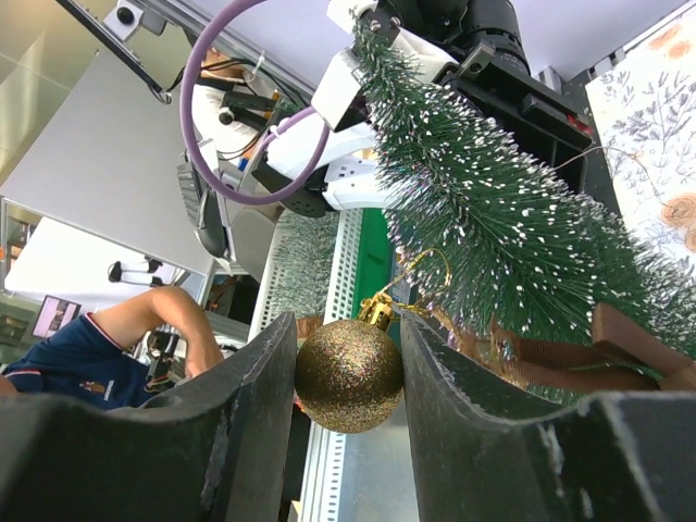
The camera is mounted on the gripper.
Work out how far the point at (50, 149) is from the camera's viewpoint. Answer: 2039 millimeters
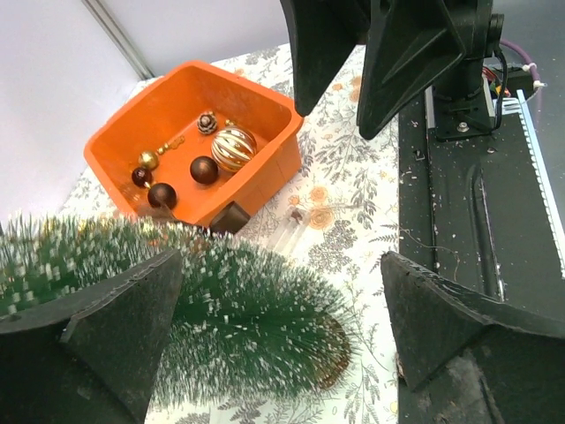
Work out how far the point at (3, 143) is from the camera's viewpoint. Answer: 652 millimeters
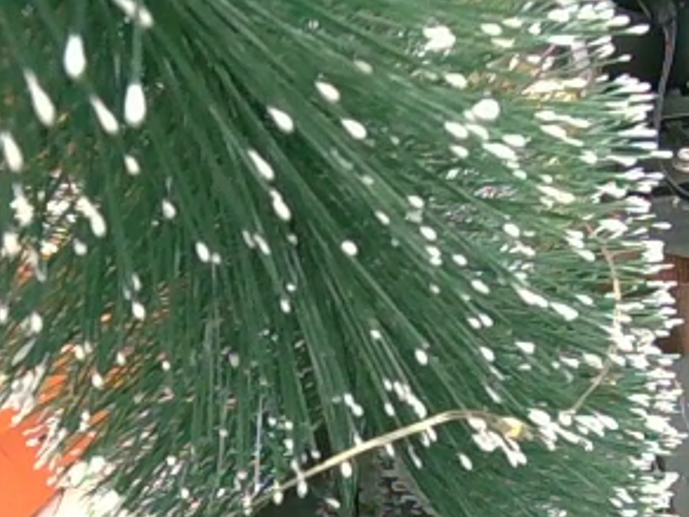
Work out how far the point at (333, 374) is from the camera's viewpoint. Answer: 106 millimeters
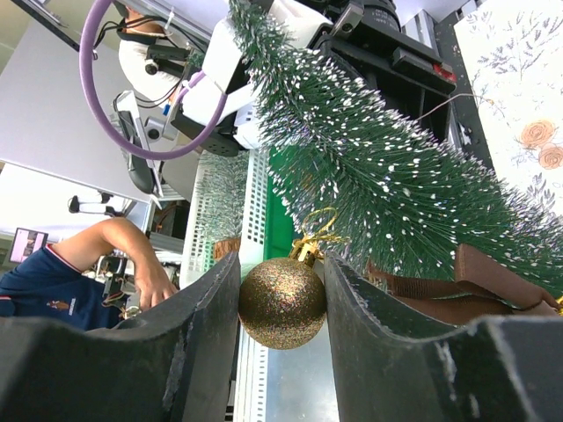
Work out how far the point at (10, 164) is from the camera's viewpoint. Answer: 1881 millimeters
